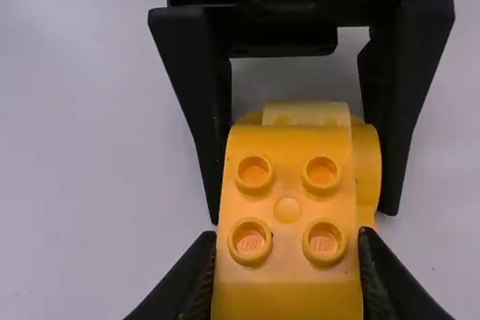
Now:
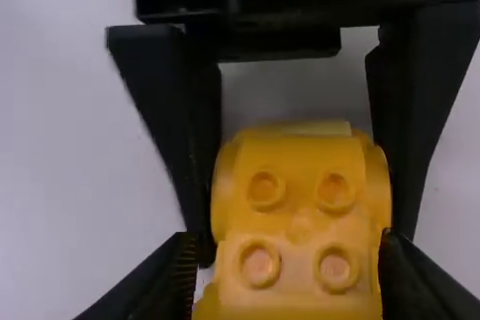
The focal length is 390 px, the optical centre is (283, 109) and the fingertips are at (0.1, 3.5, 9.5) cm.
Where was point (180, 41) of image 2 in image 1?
[212, 22]
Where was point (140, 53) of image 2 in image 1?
[178, 33]
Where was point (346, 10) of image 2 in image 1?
[345, 4]
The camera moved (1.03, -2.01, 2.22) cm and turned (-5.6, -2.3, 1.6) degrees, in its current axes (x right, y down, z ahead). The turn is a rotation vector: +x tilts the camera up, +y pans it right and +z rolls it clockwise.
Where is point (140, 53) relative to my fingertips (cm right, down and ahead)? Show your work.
In image 1: (178, 33)
Lens distortion: small
Without the rotation = (178, 33) rotated by (5.6, 2.3, -1.6) degrees = (190, -4)
Shift in y = -4 - 53 = -57 px
Pixels from centre = -4 - 109 = -113 px
Depth = (focal length · move down - pixels from centre · move ahead) / shift = (390 · (-2.01) - (-113) · 2.22) / (-57) = (-783.9 - (-250.86)) / (-57) = -533.04 / (-57) = 9.4 cm
Right of the camera = (x - centre x) · depth / focal length = (140 - 283) · 9.4 / 390 = -3.4 cm
Down from the camera = (y - centre y) · depth / focal length = (53 - 109) · 9.4 / 390 = -1.3 cm
From the fingertips = (right, down, depth) - fingertips = (-3.4, -1.3, 9.4) - (0.1, 3.5, 9.5) = (-3.5, -4.8, -0.1) cm
If I closed now, would that point be between the fingertips? no
